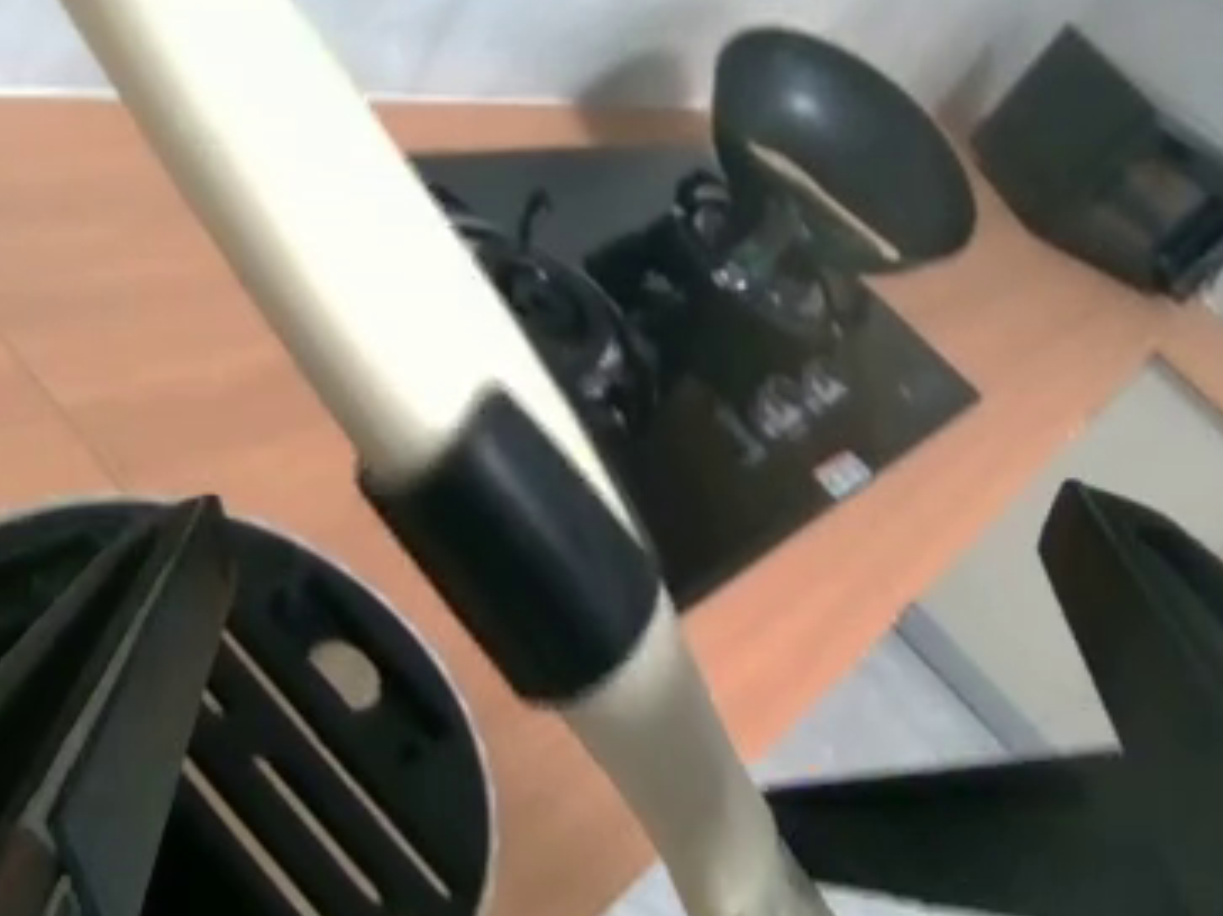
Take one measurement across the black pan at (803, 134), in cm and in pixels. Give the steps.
Physical size: about 26.4 cm
Edge pixels: (716, 76), (962, 241)
Size in pixels = sqrt((962 - 716)^2 + (241 - 76)^2) = 296 px
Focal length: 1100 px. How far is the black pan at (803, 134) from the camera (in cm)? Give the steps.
Depth = focal length * physical size / size in pixels = 1100 * 26.4 / 296 = 98.1 cm
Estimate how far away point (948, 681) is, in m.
1.977
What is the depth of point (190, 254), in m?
0.656
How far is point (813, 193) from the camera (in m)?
0.921
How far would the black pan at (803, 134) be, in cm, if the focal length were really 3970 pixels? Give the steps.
Depth = focal length * physical size / size in pixels = 3970 * 26.4 / 296 = 354.1 cm
